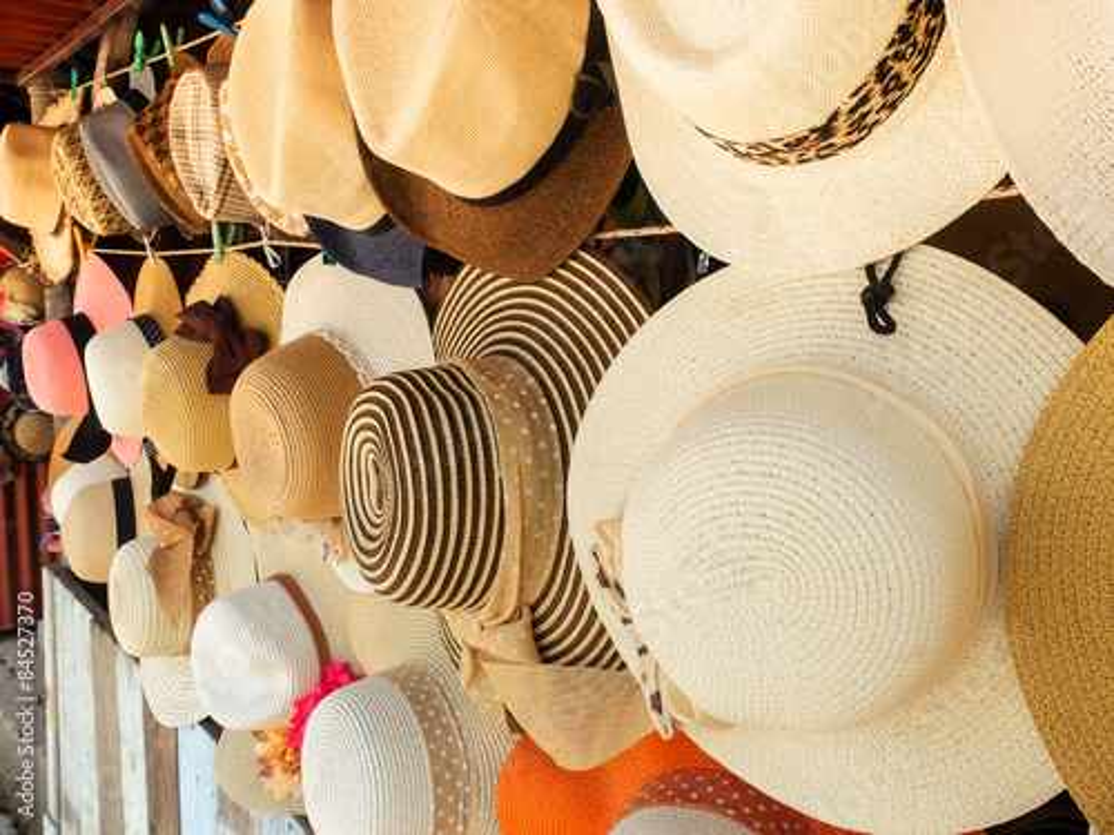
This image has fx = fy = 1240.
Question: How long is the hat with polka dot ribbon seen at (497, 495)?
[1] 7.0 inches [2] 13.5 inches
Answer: 2

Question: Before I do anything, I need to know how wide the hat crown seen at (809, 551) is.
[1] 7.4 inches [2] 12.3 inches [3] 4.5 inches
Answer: 1

